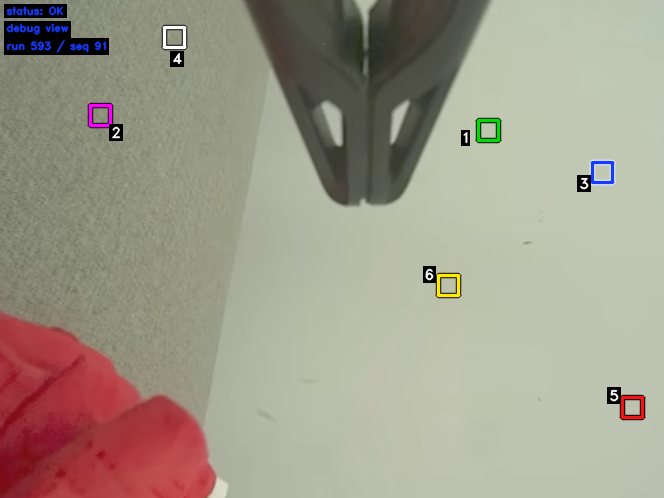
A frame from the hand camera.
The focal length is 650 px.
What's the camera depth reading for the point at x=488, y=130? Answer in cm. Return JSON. {"value_cm": 61.8}
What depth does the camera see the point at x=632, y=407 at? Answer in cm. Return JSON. {"value_cm": 49.9}
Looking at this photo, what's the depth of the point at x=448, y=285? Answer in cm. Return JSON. {"value_cm": 56.7}
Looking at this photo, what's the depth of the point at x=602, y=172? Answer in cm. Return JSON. {"value_cm": 58.2}
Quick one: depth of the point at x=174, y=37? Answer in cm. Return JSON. {"value_cm": 33.6}
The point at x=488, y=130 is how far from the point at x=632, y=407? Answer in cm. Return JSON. {"value_cm": 27.7}
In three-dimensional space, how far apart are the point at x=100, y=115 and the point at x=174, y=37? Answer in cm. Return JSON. {"value_cm": 9.5}
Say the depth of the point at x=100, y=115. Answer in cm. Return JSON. {"value_cm": 26.0}
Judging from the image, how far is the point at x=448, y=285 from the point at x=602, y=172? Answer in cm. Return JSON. {"value_cm": 17.4}
